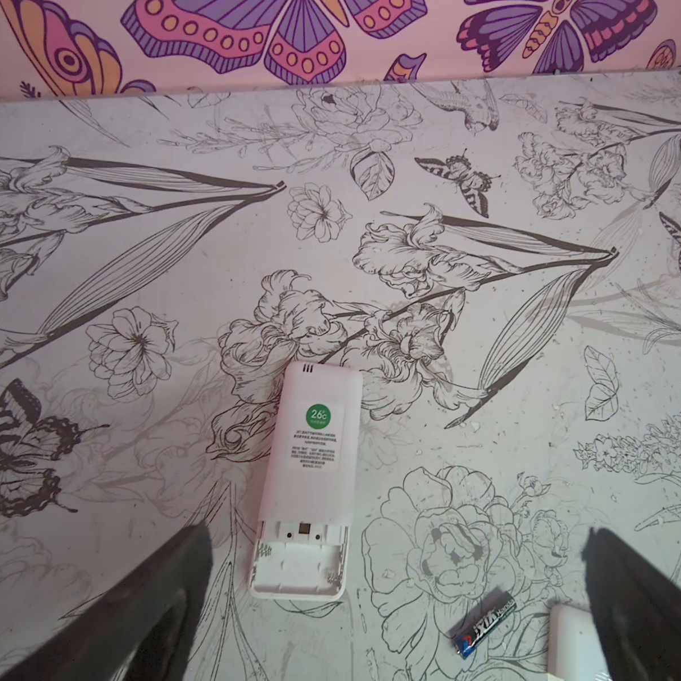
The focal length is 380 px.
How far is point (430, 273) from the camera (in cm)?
34.1
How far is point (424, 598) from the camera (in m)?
0.228
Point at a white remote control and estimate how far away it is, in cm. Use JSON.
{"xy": [310, 471], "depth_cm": 23.0}
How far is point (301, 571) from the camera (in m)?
0.217
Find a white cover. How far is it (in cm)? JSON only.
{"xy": [570, 643], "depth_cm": 22.2}
